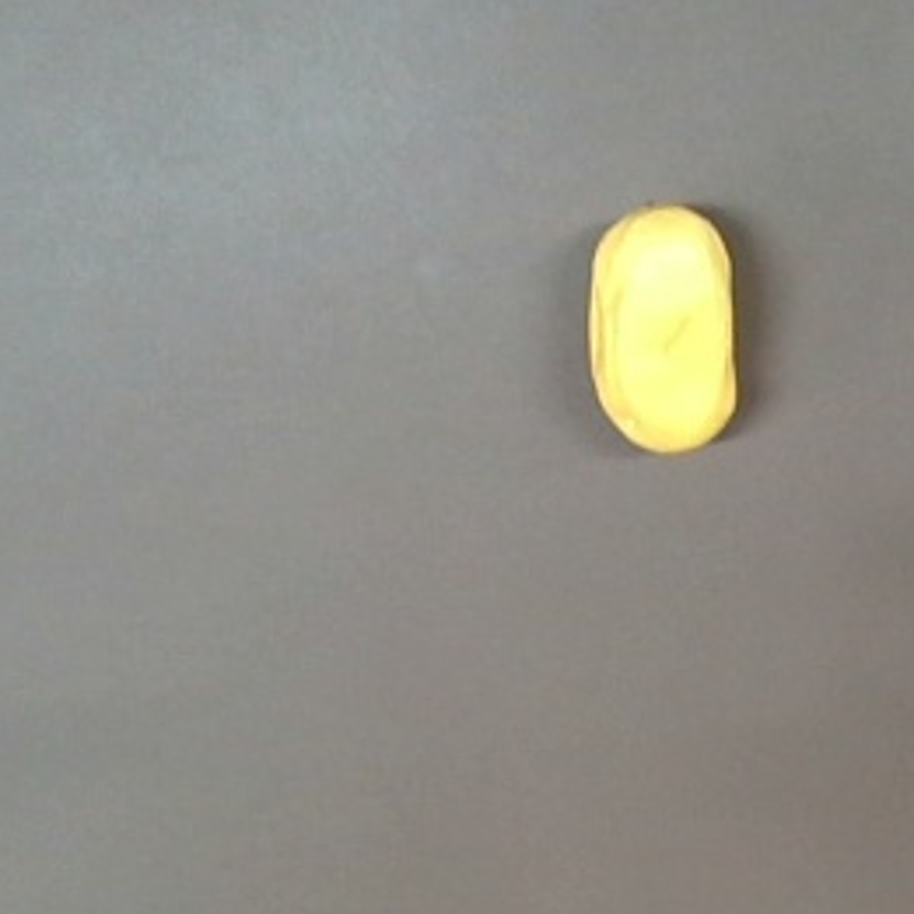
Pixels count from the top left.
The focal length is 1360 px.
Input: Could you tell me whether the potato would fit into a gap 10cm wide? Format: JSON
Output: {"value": true}
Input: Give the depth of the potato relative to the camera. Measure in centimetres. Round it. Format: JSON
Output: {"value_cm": 50}
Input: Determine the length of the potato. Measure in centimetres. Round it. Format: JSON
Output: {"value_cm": 9}
